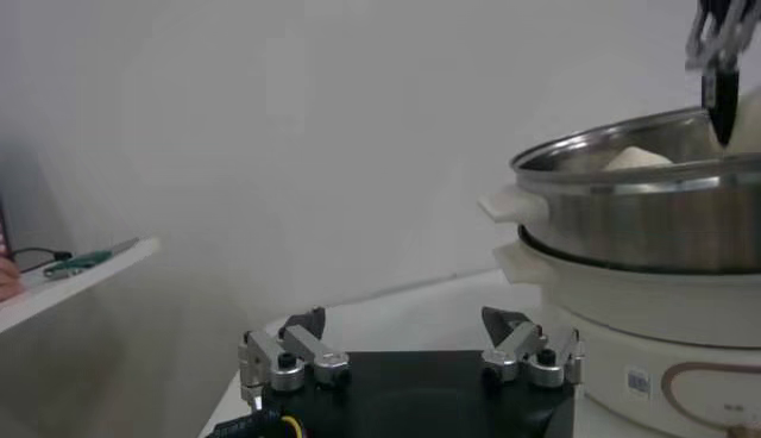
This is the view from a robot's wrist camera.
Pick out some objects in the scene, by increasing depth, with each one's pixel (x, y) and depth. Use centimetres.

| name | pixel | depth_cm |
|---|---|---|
| stainless steel steamer pot | [700, 213] | 23.4 |
| white electric cooker | [642, 236] | 25.9 |

